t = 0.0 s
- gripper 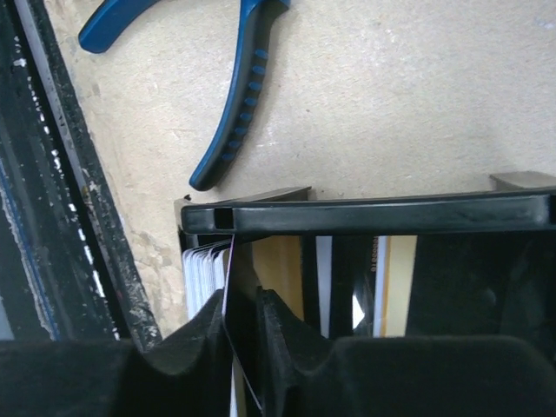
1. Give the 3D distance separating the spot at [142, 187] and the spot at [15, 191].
They're about 12.1 cm apart.
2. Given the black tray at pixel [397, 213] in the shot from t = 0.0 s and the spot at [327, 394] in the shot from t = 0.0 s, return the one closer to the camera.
The nearer one is the spot at [327, 394] in the shot from t = 0.0 s.
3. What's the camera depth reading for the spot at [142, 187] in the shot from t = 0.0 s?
About 23.4 cm.
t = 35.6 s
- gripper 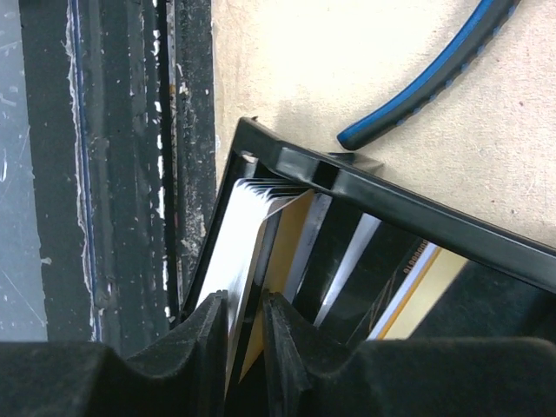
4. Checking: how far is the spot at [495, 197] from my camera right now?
16.5 cm, roughly.
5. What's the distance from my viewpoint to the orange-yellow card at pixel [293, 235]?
Depth: 15.2 cm.
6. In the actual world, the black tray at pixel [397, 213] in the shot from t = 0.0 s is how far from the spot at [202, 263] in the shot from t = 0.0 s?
Approximately 6.6 cm.
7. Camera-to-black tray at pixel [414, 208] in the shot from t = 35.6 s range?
It's 10.2 cm away.
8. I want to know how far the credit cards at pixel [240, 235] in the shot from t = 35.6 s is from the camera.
Maybe 13.3 cm.
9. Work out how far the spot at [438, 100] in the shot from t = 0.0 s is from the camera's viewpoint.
It's roughly 16.8 cm from the lens.
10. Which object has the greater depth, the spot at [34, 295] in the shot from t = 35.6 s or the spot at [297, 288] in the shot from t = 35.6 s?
The spot at [34, 295] in the shot from t = 35.6 s is further.
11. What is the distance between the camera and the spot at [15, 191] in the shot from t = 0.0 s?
Roughly 27.2 cm.
